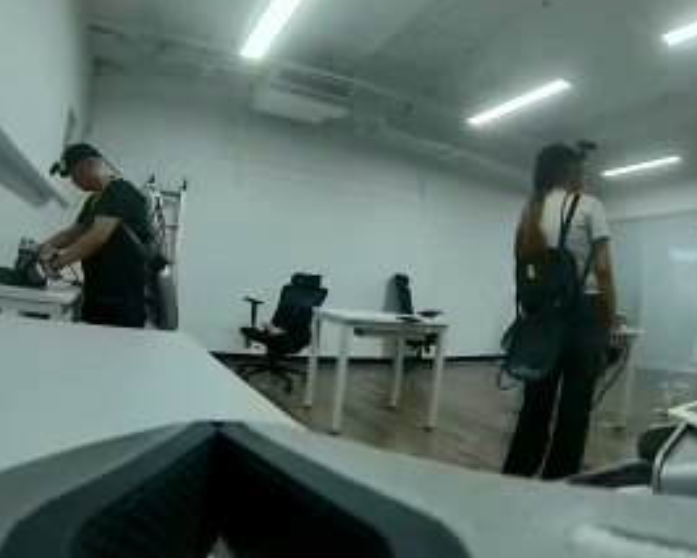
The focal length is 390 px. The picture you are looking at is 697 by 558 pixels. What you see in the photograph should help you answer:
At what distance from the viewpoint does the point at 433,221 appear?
17.972ft

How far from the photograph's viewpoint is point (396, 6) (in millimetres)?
3087

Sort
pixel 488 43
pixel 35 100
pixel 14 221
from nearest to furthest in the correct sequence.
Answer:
pixel 35 100, pixel 14 221, pixel 488 43

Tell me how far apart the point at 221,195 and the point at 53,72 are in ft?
7.306

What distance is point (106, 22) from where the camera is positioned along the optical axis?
2.532m

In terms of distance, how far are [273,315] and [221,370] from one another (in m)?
3.131

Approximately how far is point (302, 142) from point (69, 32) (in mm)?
2844

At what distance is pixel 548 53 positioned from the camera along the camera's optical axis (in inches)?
157.16

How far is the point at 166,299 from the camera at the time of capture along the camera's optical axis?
1968mm

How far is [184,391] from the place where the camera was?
0.589m

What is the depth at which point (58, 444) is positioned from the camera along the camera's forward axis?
12.72 inches

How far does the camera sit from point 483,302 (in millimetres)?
5967

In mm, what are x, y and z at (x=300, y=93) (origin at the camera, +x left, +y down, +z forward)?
(410, -1868, 3742)

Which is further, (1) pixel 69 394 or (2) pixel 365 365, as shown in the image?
(2) pixel 365 365

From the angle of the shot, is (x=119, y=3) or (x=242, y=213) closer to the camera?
(x=119, y=3)

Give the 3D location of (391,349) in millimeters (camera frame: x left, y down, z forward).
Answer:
(-528, 848, 4970)

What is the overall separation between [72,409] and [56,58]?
2570 mm

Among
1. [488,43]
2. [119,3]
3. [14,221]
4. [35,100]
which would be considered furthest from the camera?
[488,43]

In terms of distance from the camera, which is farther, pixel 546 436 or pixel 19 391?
pixel 546 436

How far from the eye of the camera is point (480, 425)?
2906 mm

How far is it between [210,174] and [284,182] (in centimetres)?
85.1

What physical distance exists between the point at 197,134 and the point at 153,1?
1.471 metres

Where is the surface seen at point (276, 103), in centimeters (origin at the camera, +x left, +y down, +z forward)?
(69.1, -186.8, 393.5)
